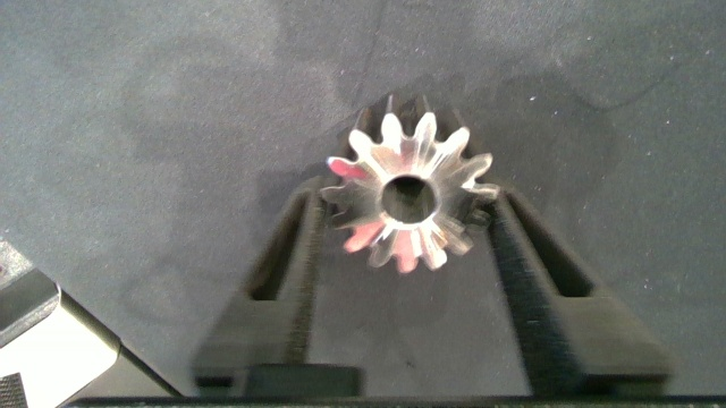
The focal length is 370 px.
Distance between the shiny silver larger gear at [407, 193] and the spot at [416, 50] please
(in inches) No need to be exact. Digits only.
2
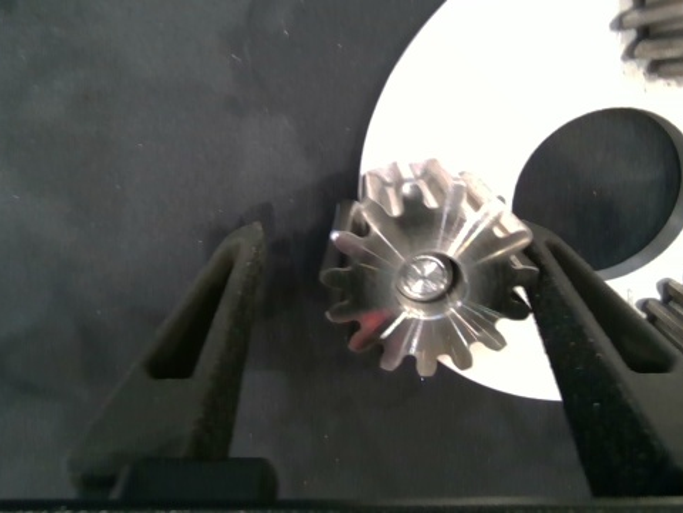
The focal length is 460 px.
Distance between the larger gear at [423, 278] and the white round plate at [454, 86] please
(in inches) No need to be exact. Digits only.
2
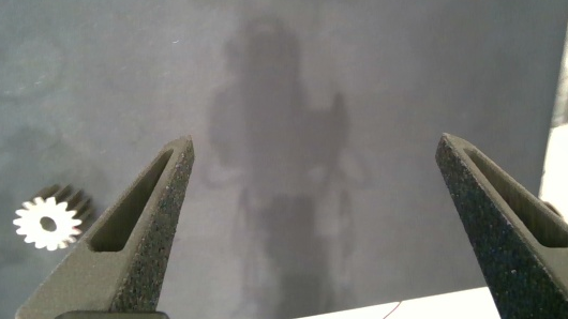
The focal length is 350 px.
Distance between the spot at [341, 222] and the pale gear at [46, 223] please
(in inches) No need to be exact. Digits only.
10
